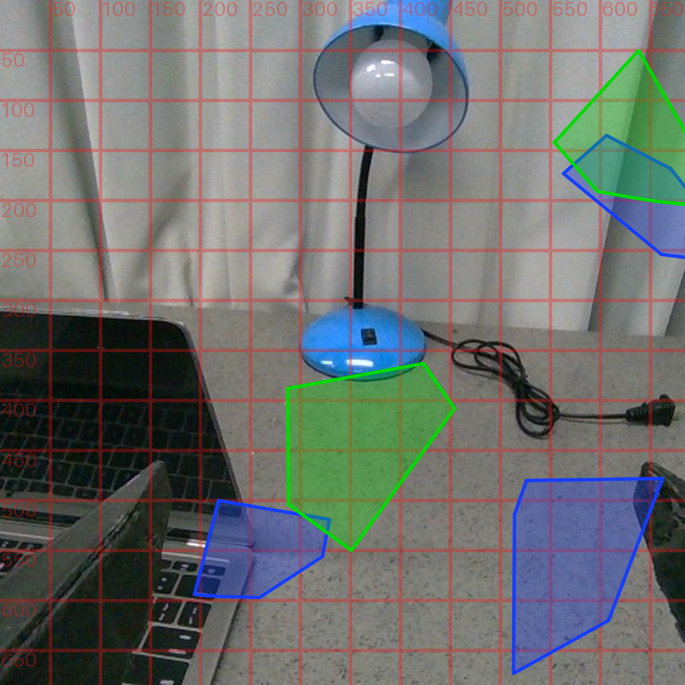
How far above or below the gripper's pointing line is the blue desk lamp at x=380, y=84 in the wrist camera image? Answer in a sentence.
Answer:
To bring the jaws onto the blue desk lamp at x=380, y=84 vertically in the wrist view, the gripper should travel 3 centimeters up.
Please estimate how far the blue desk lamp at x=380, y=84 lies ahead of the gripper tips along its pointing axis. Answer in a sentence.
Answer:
The fingertips would draw even with the blue desk lamp at x=380, y=84 after a forward move of 36 centimeters.
